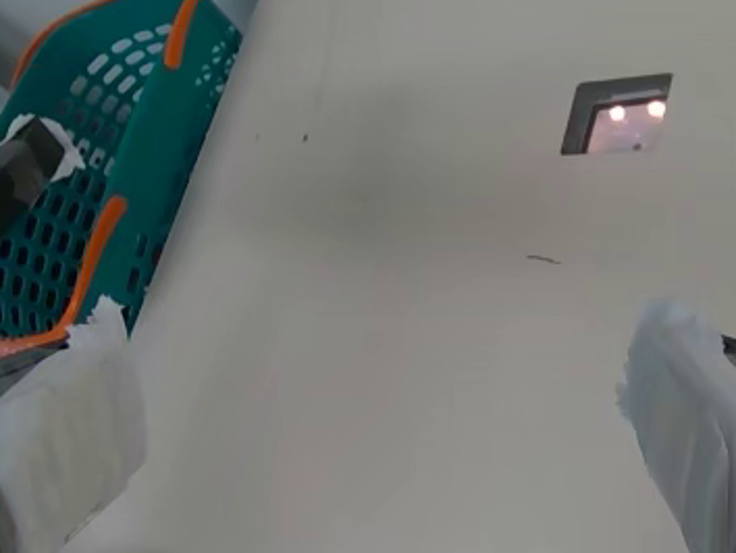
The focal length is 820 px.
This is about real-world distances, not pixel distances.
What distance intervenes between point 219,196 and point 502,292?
304 millimetres

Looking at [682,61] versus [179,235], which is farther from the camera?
[179,235]

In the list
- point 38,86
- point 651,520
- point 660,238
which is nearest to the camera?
point 651,520

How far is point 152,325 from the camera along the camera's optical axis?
2.262 ft

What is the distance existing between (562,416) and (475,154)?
197 mm

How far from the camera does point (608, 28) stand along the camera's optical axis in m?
0.523

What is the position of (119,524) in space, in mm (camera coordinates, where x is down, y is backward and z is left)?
(188, -616, 188)

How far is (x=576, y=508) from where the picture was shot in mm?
406

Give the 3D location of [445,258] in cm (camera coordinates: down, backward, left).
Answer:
(-1.1, -52.8, -5.1)

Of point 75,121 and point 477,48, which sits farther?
point 75,121

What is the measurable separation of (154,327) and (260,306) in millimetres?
119

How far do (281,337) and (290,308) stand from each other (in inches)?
0.88

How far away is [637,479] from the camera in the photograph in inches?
15.48

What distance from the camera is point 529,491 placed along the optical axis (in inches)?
16.76

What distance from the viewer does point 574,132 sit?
0.507m

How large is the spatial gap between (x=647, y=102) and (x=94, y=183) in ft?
2.074

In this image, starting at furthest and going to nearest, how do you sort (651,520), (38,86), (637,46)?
(38,86) > (637,46) > (651,520)

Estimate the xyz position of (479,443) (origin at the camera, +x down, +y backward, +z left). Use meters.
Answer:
(0.096, -0.457, -0.063)

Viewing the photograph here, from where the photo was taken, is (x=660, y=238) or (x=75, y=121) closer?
(x=660, y=238)

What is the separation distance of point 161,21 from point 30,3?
409mm

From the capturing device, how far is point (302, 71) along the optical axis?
2.299 feet

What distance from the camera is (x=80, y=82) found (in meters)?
0.937

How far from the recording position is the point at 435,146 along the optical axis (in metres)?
0.573
